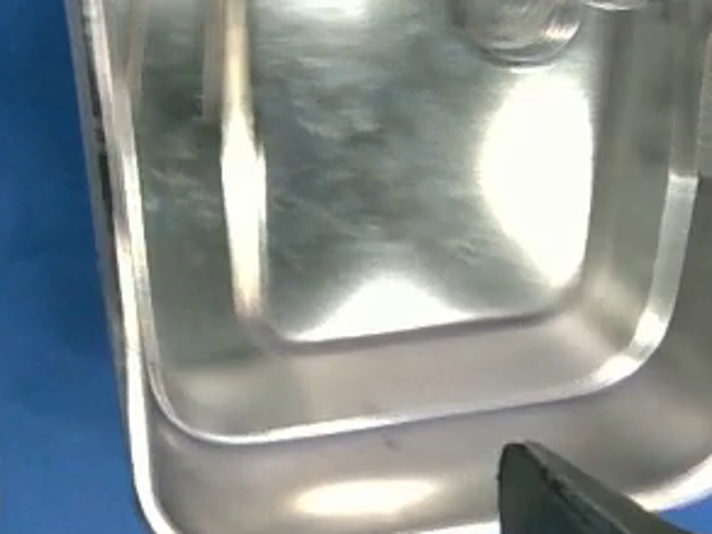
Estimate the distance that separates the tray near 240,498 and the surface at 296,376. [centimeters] roughly 4 centimeters
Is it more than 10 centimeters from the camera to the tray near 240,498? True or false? true
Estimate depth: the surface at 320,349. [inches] roughly 10 inches
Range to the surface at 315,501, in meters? roughly 0.24 meters
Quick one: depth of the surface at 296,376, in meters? roughly 0.25 meters
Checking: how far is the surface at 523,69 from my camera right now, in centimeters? roughly 24 centimeters
